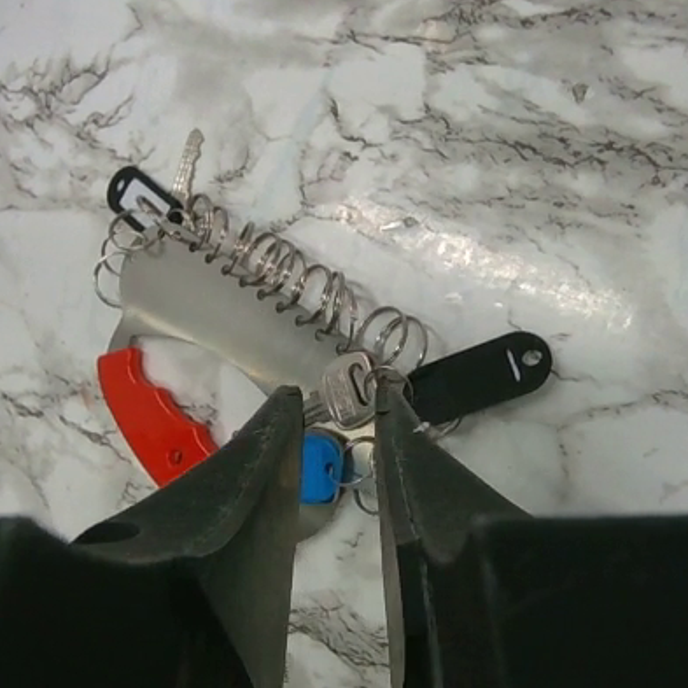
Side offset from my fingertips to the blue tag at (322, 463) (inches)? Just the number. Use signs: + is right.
-0.3
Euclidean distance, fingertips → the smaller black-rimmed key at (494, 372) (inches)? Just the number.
3.1
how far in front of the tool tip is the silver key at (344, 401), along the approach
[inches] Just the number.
1.8
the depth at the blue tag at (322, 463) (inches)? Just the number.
9.0
